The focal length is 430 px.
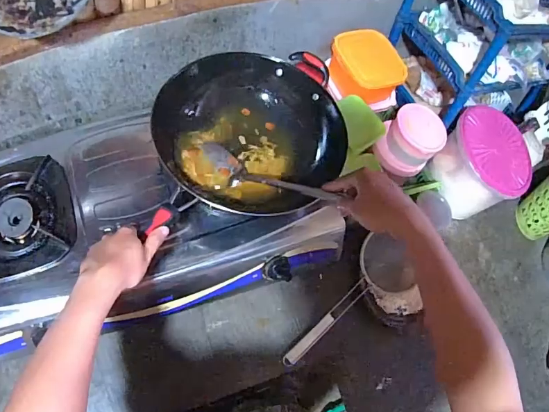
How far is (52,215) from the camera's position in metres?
0.661

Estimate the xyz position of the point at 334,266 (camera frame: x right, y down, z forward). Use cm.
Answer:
(11.7, 11.5, 82.0)

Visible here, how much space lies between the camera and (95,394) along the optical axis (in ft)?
2.178

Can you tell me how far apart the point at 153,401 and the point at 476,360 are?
0.568 meters

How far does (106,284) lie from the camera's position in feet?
1.419

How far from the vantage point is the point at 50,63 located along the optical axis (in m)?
0.637

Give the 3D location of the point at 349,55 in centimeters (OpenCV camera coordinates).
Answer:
(17.0, -32.1, 86.7)

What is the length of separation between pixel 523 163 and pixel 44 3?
959 mm

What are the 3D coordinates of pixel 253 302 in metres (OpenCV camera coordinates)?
(-0.037, 0.180, 0.785)

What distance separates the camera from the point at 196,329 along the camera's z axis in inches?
29.71

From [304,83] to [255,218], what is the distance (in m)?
0.260

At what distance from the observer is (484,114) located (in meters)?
0.868

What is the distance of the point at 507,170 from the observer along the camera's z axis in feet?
2.710

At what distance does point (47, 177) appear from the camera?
0.687m

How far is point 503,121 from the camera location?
0.880 metres
